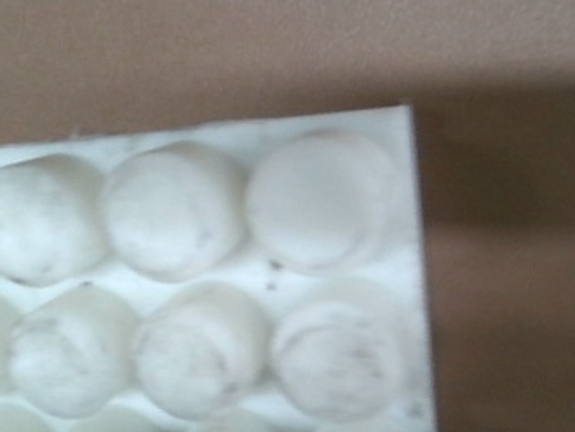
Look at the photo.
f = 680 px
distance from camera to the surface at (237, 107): 14.8 cm
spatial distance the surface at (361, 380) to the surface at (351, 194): 3.5 cm
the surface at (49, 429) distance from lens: 16.0 cm
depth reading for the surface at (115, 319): 14.7 cm
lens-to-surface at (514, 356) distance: 14.4 cm
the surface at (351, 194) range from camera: 11.9 cm
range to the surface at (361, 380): 12.5 cm
